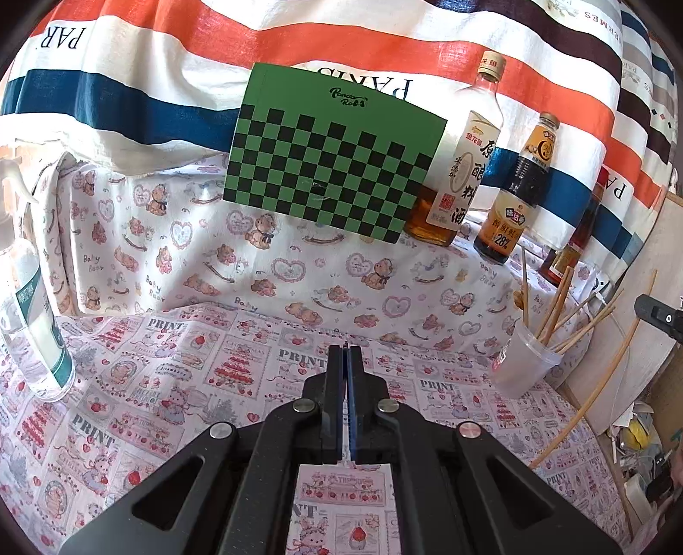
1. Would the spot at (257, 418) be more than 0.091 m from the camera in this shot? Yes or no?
Yes
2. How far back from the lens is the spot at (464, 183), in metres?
About 0.258 m
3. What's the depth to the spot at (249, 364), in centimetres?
About 25.1 cm
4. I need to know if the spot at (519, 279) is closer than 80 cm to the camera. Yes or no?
Yes
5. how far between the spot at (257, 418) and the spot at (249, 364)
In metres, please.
About 0.064 m
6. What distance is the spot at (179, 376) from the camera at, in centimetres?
About 20.4 cm
